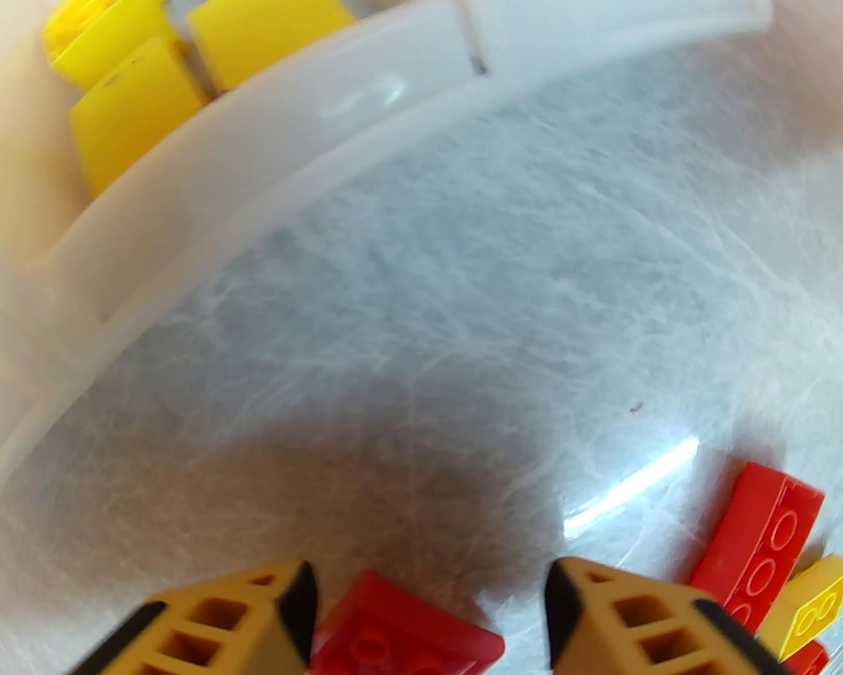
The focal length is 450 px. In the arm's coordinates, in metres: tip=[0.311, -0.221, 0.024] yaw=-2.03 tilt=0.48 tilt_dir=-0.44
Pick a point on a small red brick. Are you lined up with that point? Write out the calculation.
Small red brick: at (402, 635)
Going straight down, the gripper lands at: (396, 532)
Error right in the picture ≈ 0.000 m
Error up in the picture ≈ -0.021 m
Picture right, in the arm's axes = (cos(yaw), sin(yaw)) = (cos(-2.03), sin(-2.03)) = (-0.443, -0.896)
Picture up, in the arm's axes = (-sin(yaw), cos(yaw)) = (0.896, -0.443)
Move = error right × picture right + error up × picture up = 0.000 × (-0.443, -0.896) + (-0.021) × (0.896, -0.443) = (-0.019, 0.009) m
Goal = tip + move = (0.311, -0.221) + (-0.019, 0.009) = (0.292, -0.212) m
Length of the move = √((-0.019)² + 0.009²) = 0.021 m
Lined up (within 0.02 m)? 0.021 ≥ 0.02, so no
